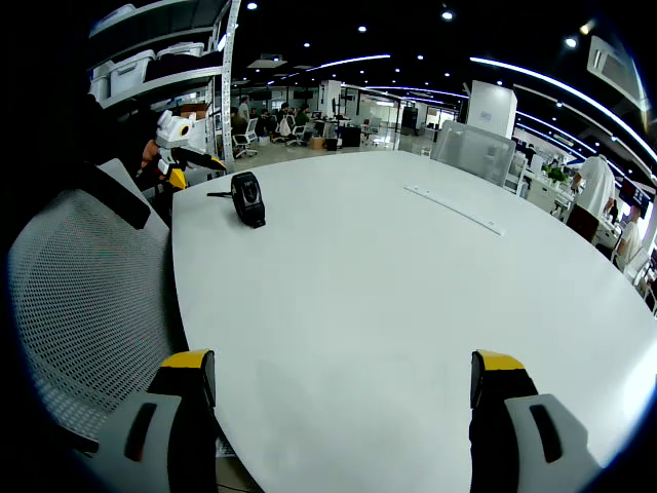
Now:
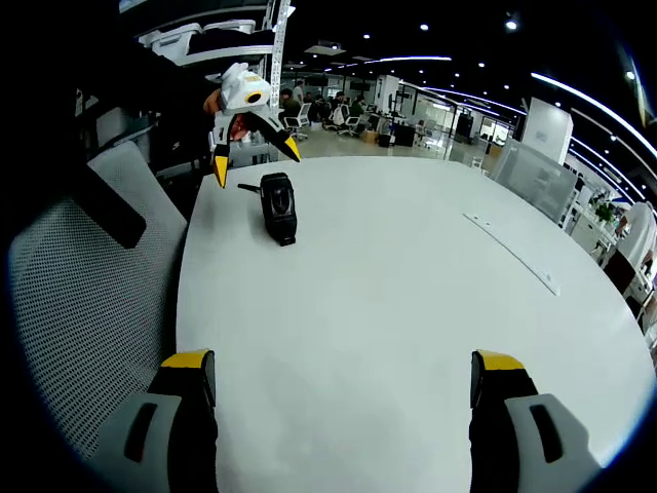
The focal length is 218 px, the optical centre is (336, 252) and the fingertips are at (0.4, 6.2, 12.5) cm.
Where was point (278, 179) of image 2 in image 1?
[246, 176]
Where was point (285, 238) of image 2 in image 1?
[256, 221]
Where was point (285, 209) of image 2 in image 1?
[254, 198]
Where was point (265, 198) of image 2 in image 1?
[237, 193]
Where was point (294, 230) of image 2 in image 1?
[263, 214]
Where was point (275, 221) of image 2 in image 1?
[247, 209]
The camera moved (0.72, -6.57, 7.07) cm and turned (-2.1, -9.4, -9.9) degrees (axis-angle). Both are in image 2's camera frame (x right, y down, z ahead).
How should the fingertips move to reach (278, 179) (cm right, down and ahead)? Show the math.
In image 1: (246, 176)
Lens distortion: too large to triangulate
Depth by eye ~ 29.6 cm
Right of the camera ~ -8.5 cm
Down from the camera ~ -10.6 cm
From the fingertips = (right, down, depth) - fingertips = (-8.5, -10.6, 29.6) - (0.4, 6.2, 12.5) = (-8.9, -16.8, 17.1) cm
If I closed now, would that point be between the fingertips? no
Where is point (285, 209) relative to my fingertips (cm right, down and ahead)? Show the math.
In image 1: (254, 198)
Lens distortion: too large to triangulate
Depth by eye ~ 30.0 cm
Right of the camera ~ -7.3 cm
Down from the camera ~ -6.2 cm
From the fingertips = (right, down, depth) - fingertips = (-7.3, -6.2, 30.0) - (0.4, 6.2, 12.5) = (-7.7, -12.4, 17.5) cm
If I closed now, would that point be between the fingertips? no
